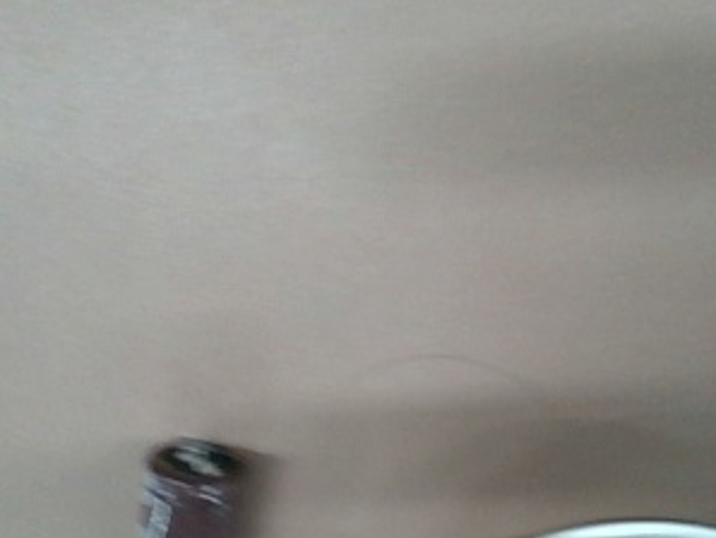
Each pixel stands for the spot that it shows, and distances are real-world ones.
The estimated distance from the spot at x=8, y=171 to the spot at x=191, y=22 is 68 mm.
From where the picture was taken, the spot at x=640, y=130 is about 249 mm away.
The camera is separated from the spot at x=8, y=171 by 272 mm.
The real-world distance between the spot at x=159, y=488 and the spot at x=623, y=443 is approximately 133 mm.
From the viewpoint of this photo, the spot at x=191, y=22 is 259 mm away.
